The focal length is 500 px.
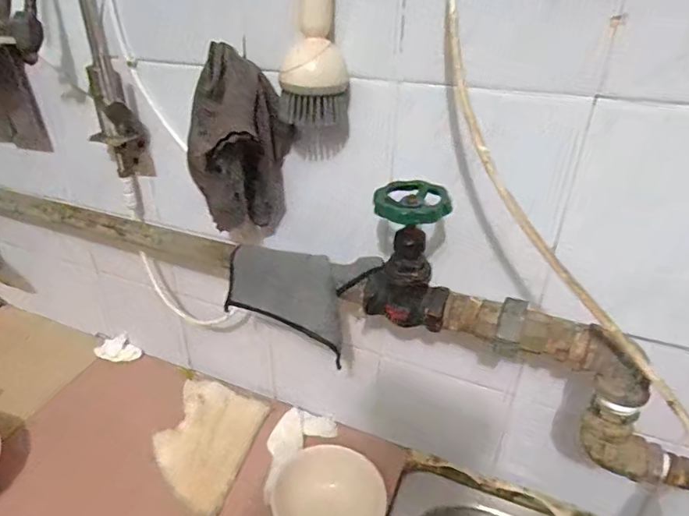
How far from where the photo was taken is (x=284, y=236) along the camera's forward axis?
56.8 centimetres

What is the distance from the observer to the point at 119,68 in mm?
525

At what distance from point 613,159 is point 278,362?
46.8cm

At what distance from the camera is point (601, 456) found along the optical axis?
1.397 feet

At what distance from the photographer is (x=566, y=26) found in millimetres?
368

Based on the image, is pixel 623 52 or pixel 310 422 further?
pixel 310 422

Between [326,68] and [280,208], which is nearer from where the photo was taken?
[326,68]

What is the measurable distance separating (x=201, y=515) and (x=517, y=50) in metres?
0.574

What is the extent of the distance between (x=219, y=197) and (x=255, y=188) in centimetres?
3.7

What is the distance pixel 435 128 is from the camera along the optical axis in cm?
44.4

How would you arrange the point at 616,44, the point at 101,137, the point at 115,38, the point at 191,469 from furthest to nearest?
the point at 191,469
the point at 101,137
the point at 115,38
the point at 616,44

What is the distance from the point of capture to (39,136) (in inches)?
24.66

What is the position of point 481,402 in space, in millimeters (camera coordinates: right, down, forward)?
(150, 161, 571)

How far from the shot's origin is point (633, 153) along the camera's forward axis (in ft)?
1.290

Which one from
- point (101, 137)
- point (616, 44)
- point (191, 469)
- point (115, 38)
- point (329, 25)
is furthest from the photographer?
point (191, 469)

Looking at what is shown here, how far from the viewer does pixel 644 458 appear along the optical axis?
1.372 ft

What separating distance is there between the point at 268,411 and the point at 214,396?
83mm

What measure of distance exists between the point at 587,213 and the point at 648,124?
0.257ft

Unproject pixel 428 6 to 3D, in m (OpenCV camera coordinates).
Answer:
(0.065, -0.197, 0.399)

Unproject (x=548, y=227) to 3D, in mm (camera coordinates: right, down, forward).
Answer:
(173, -25, 442)

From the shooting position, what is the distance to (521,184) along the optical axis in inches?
16.97

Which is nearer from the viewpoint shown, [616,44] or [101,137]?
[616,44]

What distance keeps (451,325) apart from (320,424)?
32.1 centimetres
